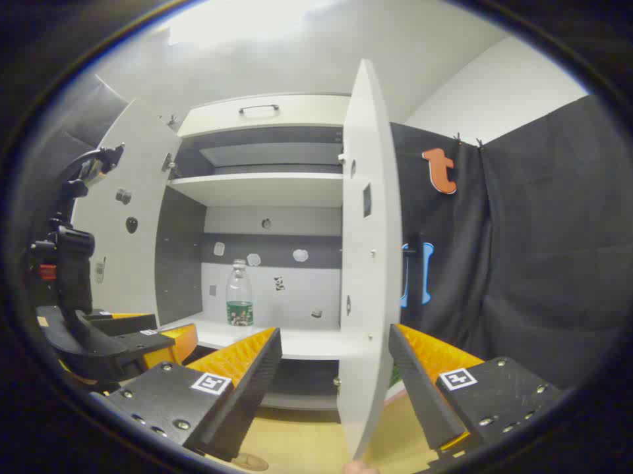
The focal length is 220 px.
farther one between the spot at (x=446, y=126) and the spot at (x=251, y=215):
The spot at (x=446, y=126)
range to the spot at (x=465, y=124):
96.6 centimeters
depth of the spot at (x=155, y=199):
40.9 centimeters
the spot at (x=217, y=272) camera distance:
68.6 centimeters
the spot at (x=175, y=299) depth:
51.3 centimeters
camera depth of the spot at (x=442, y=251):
78.9 centimeters
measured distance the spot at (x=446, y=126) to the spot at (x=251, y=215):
153.6 centimeters
